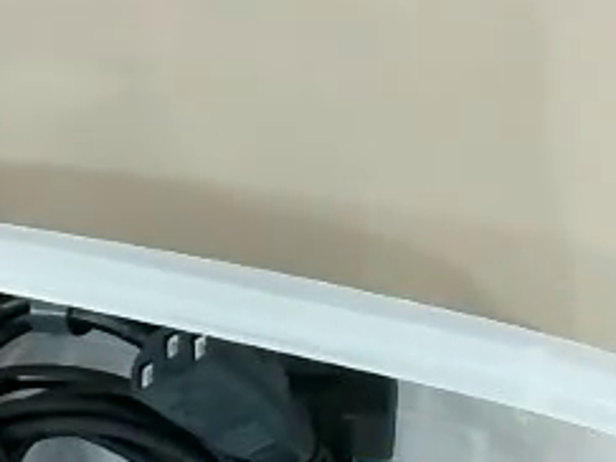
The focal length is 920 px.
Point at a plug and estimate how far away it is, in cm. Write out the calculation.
Pixel: (221, 389)
Opposite edges: (136, 365), (312, 428)
Apparent span = sqrt((312 - 136)**2 + (428 - 365)**2) = 187 px
Physical span ~ 4.2 cm
Distance = focal length * physical span / apparent span = 920 * 4.2 / 187 = 20.7 cm
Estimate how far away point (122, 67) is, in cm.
27.4
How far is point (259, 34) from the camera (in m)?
0.259
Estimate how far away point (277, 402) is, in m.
0.196
